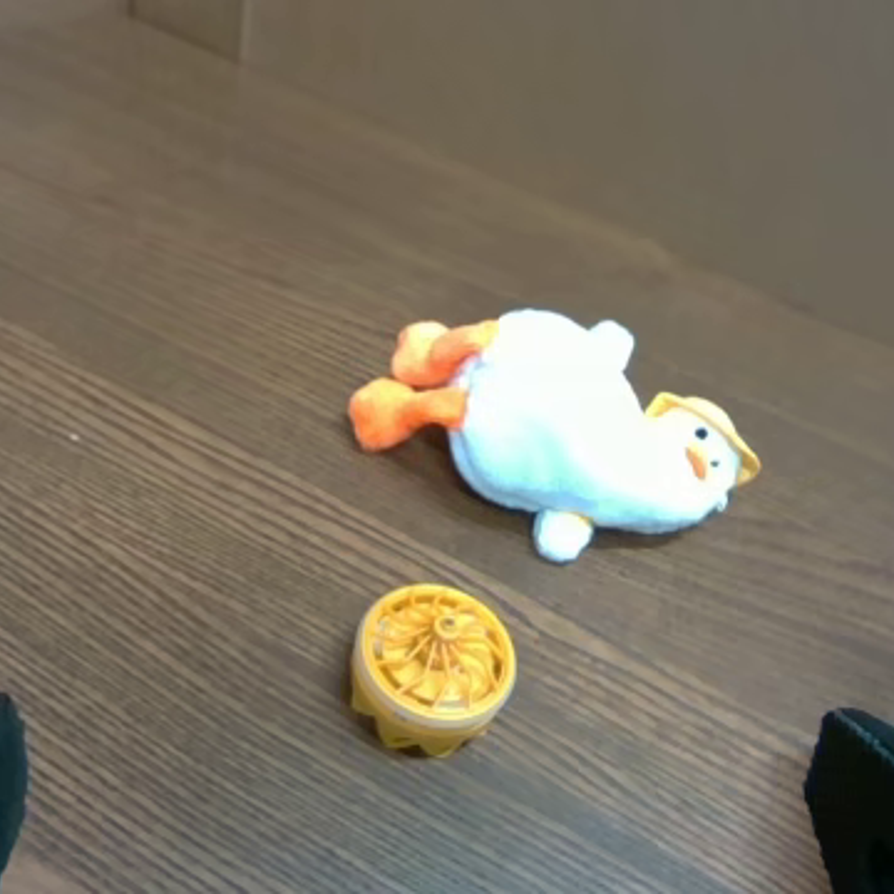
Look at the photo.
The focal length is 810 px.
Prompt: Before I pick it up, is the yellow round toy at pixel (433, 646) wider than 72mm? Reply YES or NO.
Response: NO.

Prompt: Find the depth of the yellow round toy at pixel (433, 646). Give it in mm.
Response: That's 251mm.

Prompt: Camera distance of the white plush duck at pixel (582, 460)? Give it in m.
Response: I'd estimate 0.31m.

